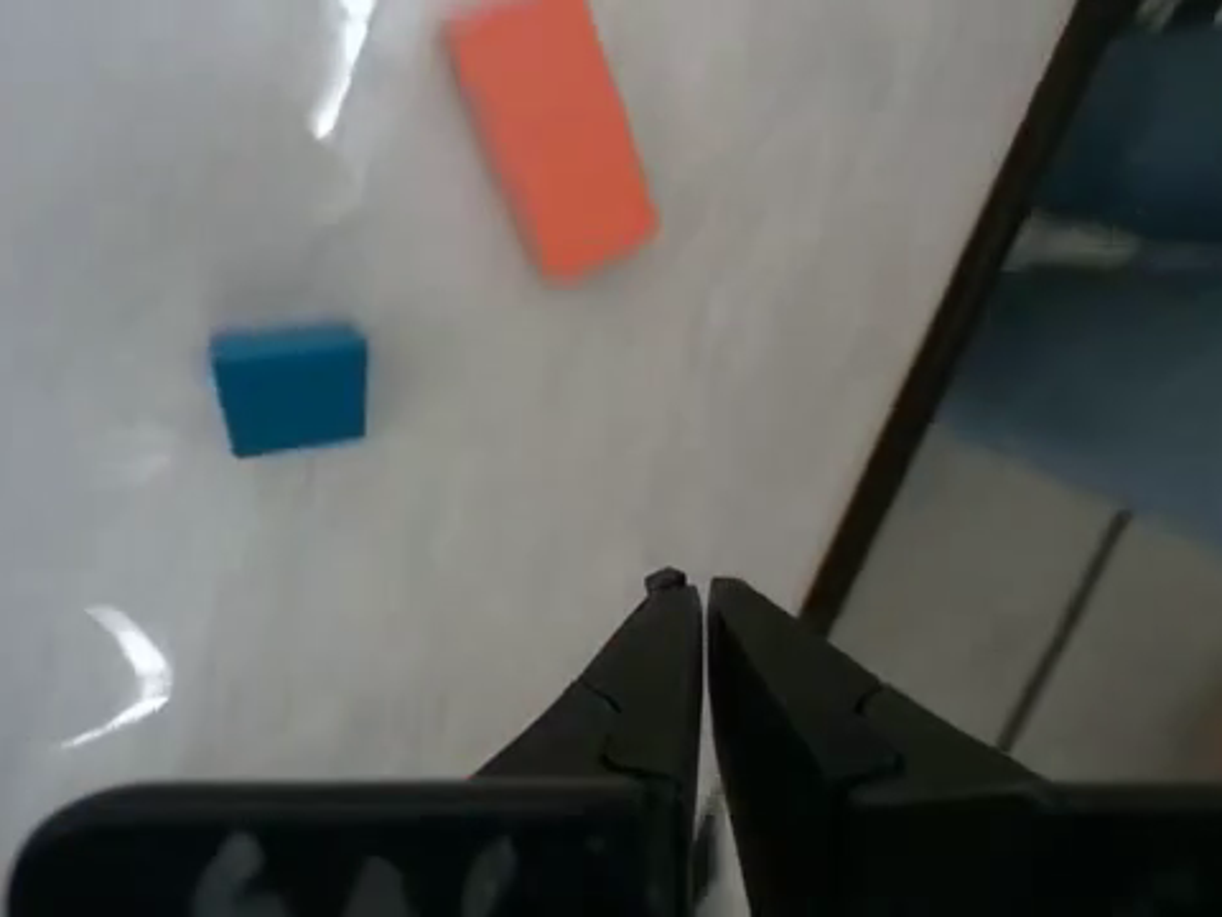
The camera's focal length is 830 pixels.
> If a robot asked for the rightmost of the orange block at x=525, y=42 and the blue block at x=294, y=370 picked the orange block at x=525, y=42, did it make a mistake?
no
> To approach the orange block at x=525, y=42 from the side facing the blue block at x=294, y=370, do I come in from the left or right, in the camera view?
left
